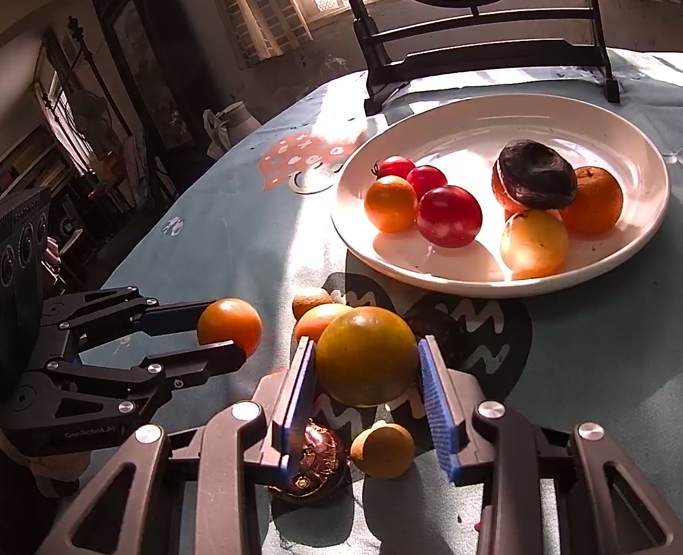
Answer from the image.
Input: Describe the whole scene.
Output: A gripper with two jaws reaches over a table covered with a patterned cloth, with a yellow-green round fruit between its jaws. Several other fruits lie on the cloth and on a white plate, and another black gripper on the left has an orange fruit at its fingertips. Sunlight falls across the table, and a dim room is visible behind it.
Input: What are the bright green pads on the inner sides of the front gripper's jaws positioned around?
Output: The pads are blue, not green, and they are on either side of a round fruit.
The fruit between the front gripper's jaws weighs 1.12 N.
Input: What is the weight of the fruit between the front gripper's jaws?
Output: The fruit between the front gripper's jaws weighs 1.12 N.
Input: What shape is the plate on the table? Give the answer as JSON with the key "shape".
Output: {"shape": "round"}
Input: What's nearer the camera in this picture, the yellow-green round fruit at 366,348 or the deep-orange fruit at 227,319?
Output: yellow-green round fruit
